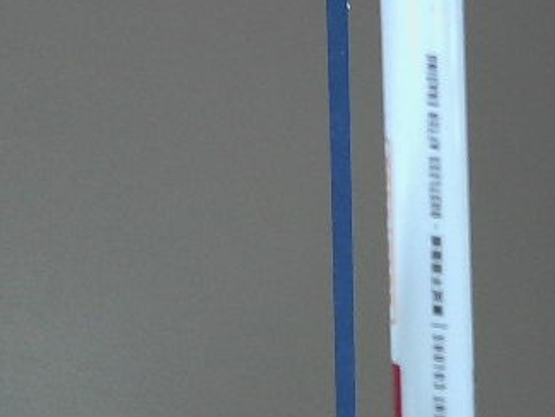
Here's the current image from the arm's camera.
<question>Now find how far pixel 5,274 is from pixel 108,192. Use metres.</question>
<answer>The distance is about 0.06 m.</answer>
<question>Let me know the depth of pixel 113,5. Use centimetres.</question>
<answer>Maybe 38 cm.</answer>
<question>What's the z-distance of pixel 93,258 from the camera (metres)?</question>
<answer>Around 0.40 m.</answer>
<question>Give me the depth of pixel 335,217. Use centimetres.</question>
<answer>Approximately 39 cm.</answer>
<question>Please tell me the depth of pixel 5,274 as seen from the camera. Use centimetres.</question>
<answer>Somewhere near 41 cm.</answer>
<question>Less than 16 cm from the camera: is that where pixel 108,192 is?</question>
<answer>No</answer>
